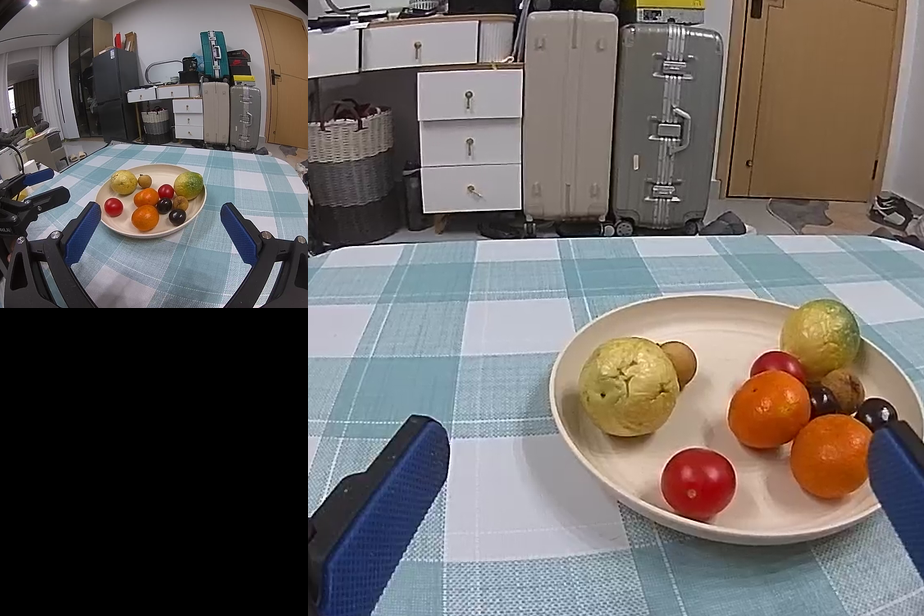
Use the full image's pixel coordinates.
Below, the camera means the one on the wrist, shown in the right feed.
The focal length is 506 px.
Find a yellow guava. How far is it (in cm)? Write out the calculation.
Location: (628, 386)
Opposite edges: (576, 386), (680, 386)
Span in the image = 680 - 576 = 104 px
Actual span: about 5.6 cm
Depth = focal length * actual span / span in the image = 506 * 5.6 / 104 = 27.2 cm
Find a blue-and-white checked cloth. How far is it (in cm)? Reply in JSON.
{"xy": [509, 582], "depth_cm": 19.3}
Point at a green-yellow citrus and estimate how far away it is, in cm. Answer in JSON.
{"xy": [822, 337], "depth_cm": 32.3}
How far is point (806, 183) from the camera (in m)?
2.642
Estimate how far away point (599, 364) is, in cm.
26.9
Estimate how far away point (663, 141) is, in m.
1.779
